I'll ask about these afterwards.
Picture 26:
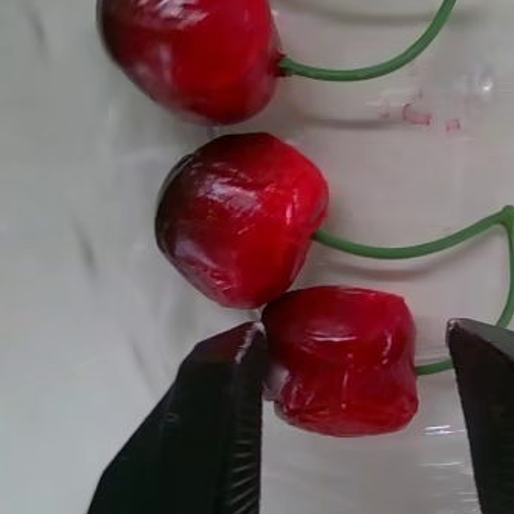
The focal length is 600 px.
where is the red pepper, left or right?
right
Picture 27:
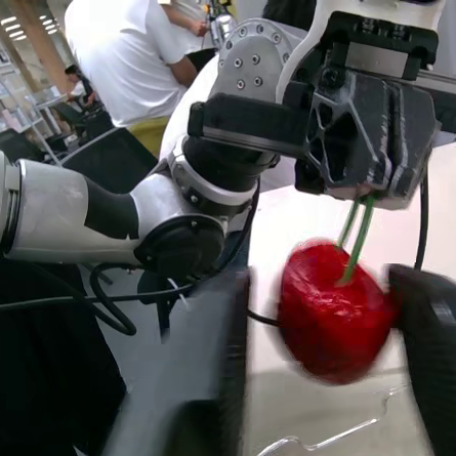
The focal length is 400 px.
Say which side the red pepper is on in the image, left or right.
right
